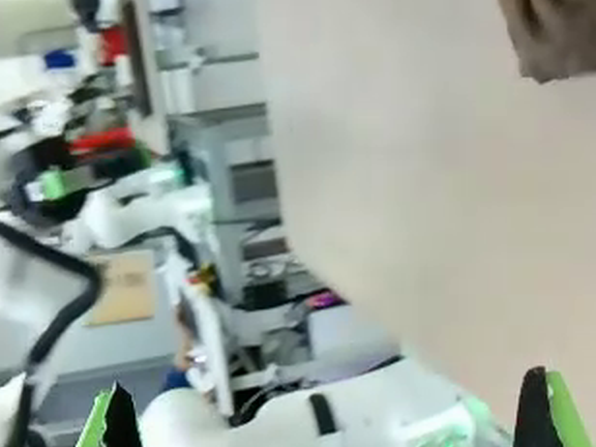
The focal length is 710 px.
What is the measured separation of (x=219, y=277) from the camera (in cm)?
233.2

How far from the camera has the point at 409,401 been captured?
817mm

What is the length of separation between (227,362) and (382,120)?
1903 millimetres

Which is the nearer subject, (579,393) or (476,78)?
(579,393)

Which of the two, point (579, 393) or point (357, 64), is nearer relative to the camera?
point (579, 393)

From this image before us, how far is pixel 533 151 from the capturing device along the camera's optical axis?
0.41 metres

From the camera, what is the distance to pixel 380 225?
0.66 metres

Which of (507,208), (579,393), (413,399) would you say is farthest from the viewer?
(413,399)

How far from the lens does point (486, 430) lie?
2.589 feet

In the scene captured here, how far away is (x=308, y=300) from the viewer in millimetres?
2352

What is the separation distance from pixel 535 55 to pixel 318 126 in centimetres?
44.2

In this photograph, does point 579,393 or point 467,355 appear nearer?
point 579,393

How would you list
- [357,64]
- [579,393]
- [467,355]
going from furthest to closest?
[357,64] → [467,355] → [579,393]

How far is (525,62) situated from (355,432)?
0.56 meters

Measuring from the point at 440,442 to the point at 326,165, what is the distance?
1.175ft

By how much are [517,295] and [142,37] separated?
174.9 centimetres

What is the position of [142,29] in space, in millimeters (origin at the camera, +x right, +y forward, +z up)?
(-447, 1976, 567)

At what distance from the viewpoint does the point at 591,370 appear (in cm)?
39.1

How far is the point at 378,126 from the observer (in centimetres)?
61.9

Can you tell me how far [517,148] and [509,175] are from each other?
2.1 cm

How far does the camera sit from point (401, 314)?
2.127 feet

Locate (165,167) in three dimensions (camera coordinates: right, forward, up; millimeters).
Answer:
(-461, 2435, 196)

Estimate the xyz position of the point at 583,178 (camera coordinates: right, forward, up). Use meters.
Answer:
(0.158, 0.370, 0.023)
